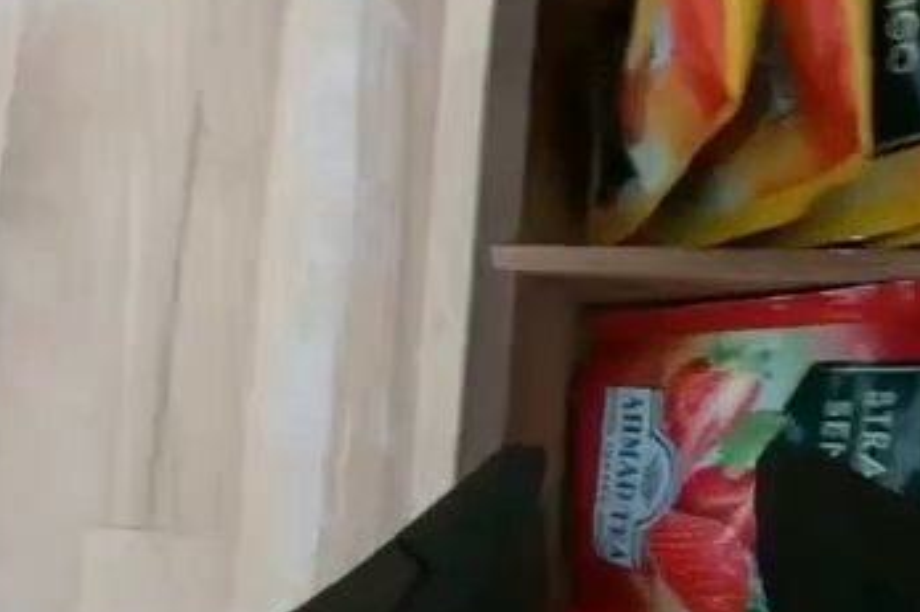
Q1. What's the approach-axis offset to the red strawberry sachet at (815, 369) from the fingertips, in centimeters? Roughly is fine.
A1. 2 centimeters

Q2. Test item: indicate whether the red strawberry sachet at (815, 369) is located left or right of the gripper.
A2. right

